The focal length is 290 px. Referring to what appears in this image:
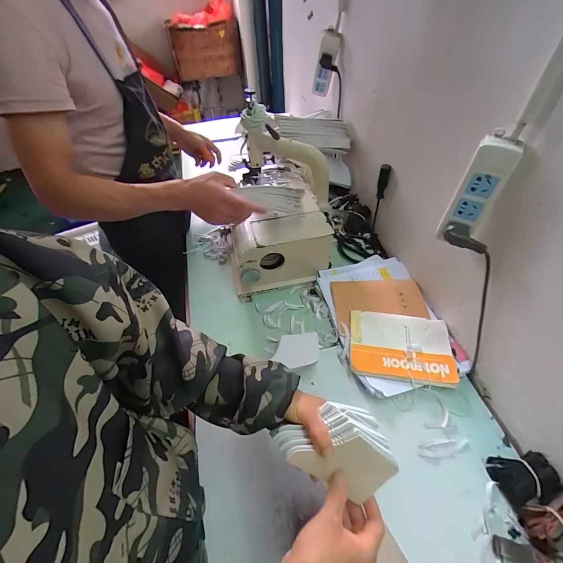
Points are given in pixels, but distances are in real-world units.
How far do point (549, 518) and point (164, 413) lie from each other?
1.850ft

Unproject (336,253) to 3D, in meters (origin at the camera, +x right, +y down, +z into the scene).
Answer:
(0.158, -0.079, 0.839)

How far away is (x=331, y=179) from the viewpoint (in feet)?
3.019

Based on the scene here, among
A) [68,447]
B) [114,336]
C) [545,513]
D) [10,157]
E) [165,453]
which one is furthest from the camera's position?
[10,157]

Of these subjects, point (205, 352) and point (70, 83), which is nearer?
point (205, 352)

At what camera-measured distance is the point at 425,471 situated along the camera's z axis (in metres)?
0.486

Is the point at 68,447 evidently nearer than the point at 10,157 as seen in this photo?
Yes

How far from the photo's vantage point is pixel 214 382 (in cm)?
40.2

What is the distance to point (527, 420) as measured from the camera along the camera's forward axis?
0.498m

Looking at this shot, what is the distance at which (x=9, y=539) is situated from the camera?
0.168 m

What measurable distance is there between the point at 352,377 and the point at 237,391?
267mm

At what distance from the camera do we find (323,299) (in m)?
0.703

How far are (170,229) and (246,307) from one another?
0.340 meters

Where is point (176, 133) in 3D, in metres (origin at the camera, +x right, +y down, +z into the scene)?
(-0.312, -0.441, 0.877)

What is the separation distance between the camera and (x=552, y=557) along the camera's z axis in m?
0.405

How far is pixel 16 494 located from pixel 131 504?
0.377 feet

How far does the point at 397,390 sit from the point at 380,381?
0.114 ft

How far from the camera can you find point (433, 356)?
1.934 ft

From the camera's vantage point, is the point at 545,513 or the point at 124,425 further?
the point at 545,513

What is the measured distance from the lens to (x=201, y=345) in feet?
1.385

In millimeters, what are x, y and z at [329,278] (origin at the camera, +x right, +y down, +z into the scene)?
(122, -7, 739)

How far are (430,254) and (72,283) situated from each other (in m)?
0.685

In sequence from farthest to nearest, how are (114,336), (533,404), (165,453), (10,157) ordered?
(10,157) → (533,404) → (165,453) → (114,336)
